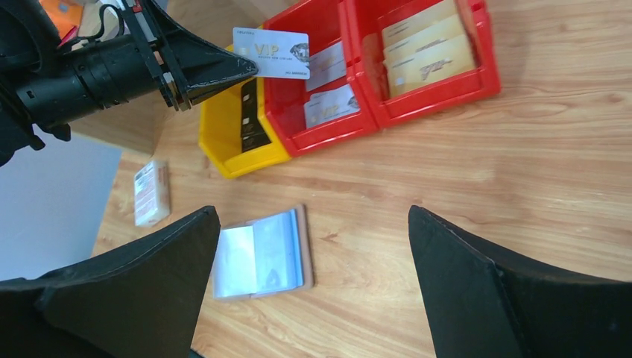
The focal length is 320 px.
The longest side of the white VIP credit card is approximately 8.6 cm.
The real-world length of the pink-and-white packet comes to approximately 12.2 cm.
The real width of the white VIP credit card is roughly 5.5 cm.
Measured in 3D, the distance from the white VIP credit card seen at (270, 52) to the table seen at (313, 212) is 19.7 cm.
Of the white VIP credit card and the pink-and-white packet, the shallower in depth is the white VIP credit card.
